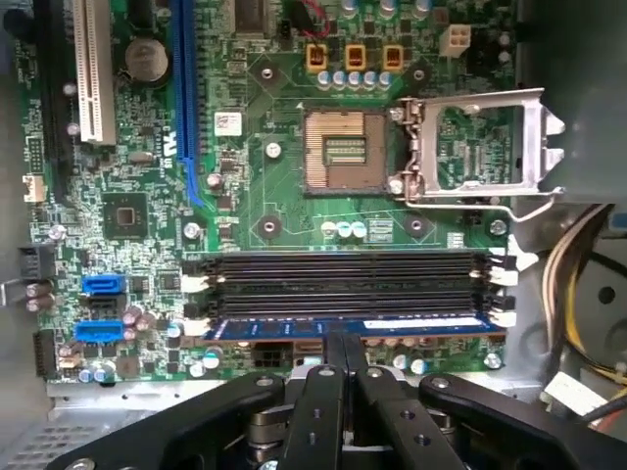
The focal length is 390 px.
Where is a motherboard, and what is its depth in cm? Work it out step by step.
Location: (225, 178)
Edges: (27, 191), (445, 191)
Apparent span = 445 - 27 = 418 px
Physical span ≈ 20.4 cm
Depth = focal length * physical span / apparent span = 390 * 20.4 / 418 = 19.0 cm
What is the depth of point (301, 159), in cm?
19.3
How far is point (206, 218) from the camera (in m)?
0.195
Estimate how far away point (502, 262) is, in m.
0.187
